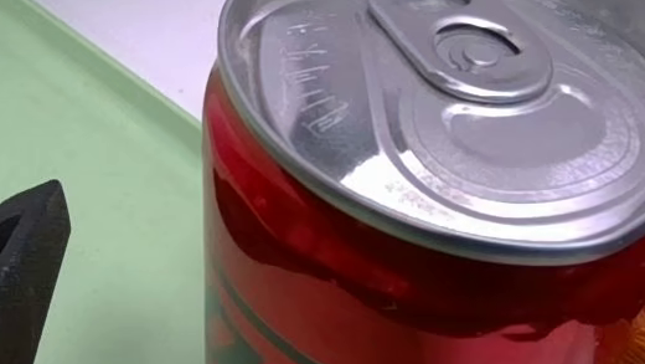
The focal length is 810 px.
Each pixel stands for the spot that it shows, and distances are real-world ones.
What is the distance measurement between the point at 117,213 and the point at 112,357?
2.19 inches

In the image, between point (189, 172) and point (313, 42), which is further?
point (189, 172)

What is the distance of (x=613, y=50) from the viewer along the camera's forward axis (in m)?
0.094

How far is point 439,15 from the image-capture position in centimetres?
9.2

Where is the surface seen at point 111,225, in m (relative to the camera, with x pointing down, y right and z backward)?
(0.014, -0.068, -0.257)

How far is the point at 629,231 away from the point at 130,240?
19.9cm

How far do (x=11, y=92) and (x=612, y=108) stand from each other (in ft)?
0.836

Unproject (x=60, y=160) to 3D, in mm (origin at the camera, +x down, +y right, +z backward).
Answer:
(-7, -90, -275)

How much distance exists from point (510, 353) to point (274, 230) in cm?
2.7

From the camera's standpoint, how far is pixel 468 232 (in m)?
0.073

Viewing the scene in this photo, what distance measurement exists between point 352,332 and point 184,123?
0.212 meters

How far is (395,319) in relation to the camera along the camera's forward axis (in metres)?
0.079

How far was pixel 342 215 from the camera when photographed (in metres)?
0.075

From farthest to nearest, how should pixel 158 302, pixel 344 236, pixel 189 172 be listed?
1. pixel 189 172
2. pixel 158 302
3. pixel 344 236

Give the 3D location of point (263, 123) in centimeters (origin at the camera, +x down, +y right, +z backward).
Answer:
(-0.6, -0.6, -7.9)

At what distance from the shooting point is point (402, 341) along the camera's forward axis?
8.1 centimetres

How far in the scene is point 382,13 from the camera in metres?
0.091

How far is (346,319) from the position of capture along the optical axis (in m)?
0.081

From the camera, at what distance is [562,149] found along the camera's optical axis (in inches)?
3.19

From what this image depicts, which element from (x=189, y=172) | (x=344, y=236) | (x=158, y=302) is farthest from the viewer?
(x=189, y=172)

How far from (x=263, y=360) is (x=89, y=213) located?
0.590 feet

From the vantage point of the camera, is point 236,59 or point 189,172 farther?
point 189,172

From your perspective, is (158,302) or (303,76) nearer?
(303,76)
